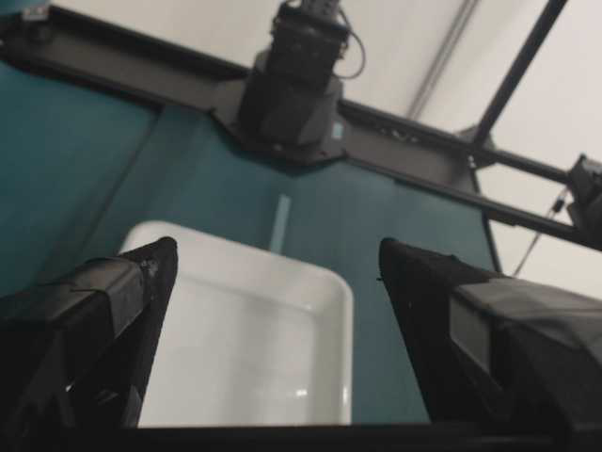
| Distance (the case seen at (254, 349), pixel (199, 126)) (inches) | 14.0 |
| spatial distance pixel (191, 393) to pixel (271, 365) (inches) | 3.2 |
| measured depth of the case seen at (254, 349) (inches) | 21.9 |
| estimated 3D distance, pixel (90, 270) to pixel (471, 120) (inches) | 56.5 |
